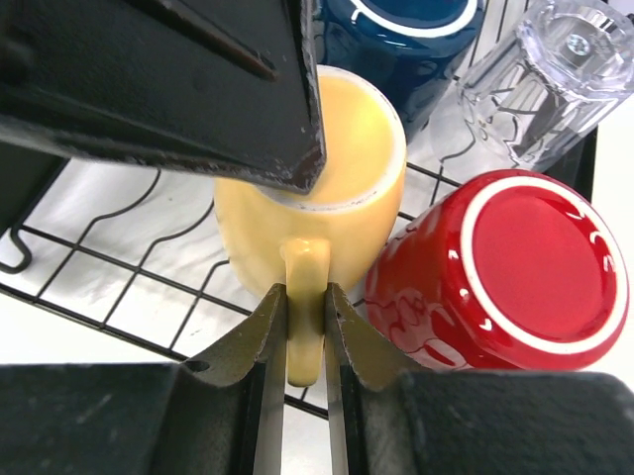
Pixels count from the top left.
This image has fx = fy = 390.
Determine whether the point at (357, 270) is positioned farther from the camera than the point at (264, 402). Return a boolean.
True

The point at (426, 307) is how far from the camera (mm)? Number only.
155

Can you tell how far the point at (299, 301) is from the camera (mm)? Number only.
130

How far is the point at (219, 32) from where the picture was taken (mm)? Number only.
66

